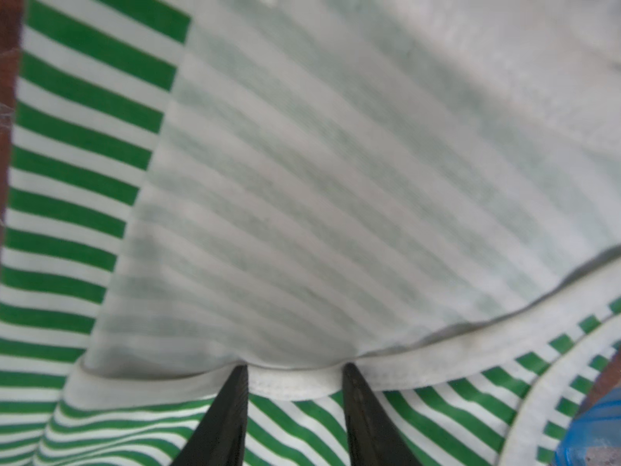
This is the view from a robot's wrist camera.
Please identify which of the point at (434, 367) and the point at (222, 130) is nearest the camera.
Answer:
the point at (222, 130)
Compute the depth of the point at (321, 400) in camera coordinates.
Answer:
approximately 105 mm
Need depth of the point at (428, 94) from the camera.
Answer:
approximately 62 mm
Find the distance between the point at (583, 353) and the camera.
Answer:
approximately 106 mm
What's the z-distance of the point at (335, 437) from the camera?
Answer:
approximately 111 mm
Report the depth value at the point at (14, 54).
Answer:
approximately 98 mm
